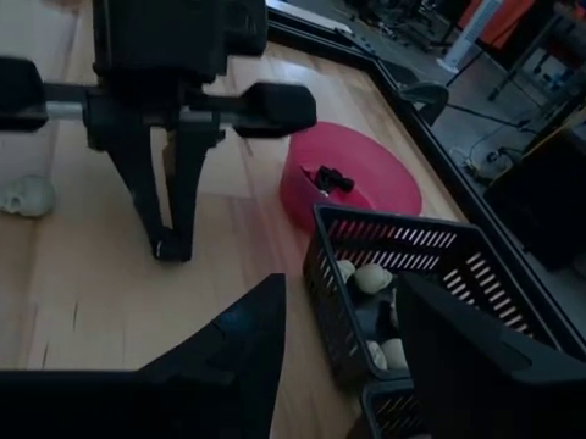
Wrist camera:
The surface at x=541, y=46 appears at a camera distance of 4.04 m.
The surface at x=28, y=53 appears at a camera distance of 0.32 m.
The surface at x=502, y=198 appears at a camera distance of 2.26 m.
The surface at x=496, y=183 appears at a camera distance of 2.28 m.
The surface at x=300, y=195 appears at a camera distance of 0.30 m.
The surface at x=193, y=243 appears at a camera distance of 0.26 m.
